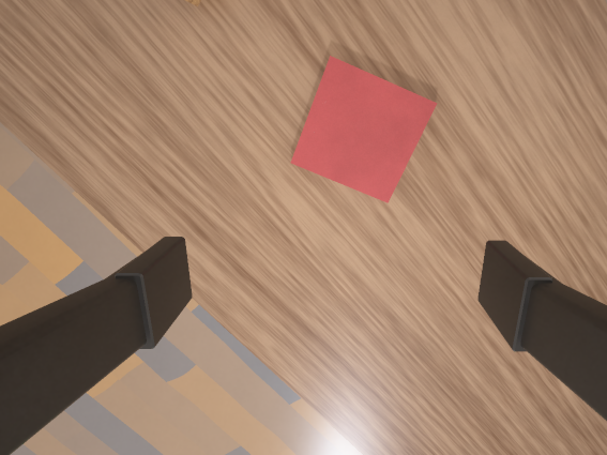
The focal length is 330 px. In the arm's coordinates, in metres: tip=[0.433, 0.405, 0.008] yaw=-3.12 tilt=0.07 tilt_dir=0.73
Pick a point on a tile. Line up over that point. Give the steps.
Tile: pixel (361, 130)
Spot straight below the gripper: (345, 196)
Gap right in the image ≈ 0.008 m
Gap up in the image ≈ 0.040 m
Image right, in the arm's axes = (cos(yaw), sin(yaw)) = (cos(-3.12), sin(-3.12)) = (-1.000, -0.022)
Image up, in the arm's axes = (-sin(yaw), cos(yaw)) = (0.022, -1.000)
Move = gap right × image right + gap up × image up = 0.008 × (-1.000, -0.022) + 0.040 × (0.022, -1.000) = (-0.007, -0.040) m
Goal = tip + move = (0.433, 0.405) + (-0.007, -0.040) = (0.426, 0.365) m
Distance to move = √((-0.007)² + (-0.040)²) = 0.041 m
Lined up to begin with (within 0.02 m)? 0.041 ≥ 0.02, so no
